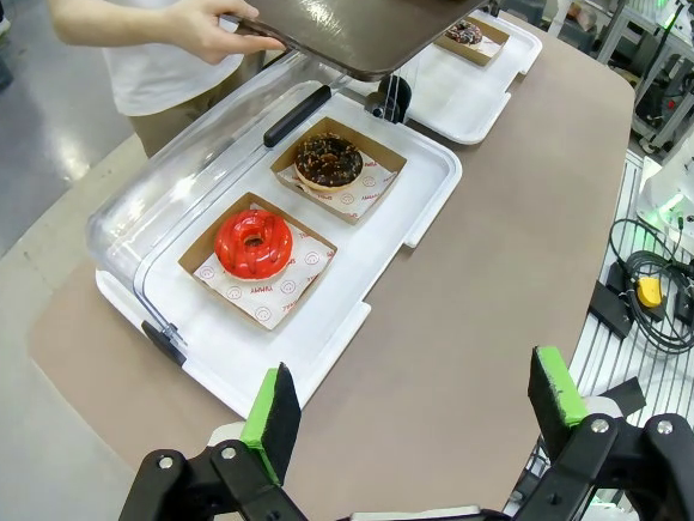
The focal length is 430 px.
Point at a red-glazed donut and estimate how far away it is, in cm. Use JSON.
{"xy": [253, 242], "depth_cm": 49.7}
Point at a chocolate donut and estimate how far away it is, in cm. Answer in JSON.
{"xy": [328, 162], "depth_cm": 57.6}
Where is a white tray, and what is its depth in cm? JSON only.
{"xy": [229, 352], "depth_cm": 45.1}
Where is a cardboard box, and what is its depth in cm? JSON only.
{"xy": [372, 149], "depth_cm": 61.1}
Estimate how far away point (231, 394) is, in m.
0.410
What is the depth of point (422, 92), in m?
0.717
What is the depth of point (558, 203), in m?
0.644
